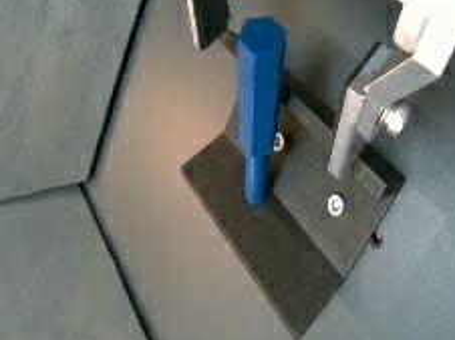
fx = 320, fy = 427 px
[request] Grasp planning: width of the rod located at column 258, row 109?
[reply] 21 mm
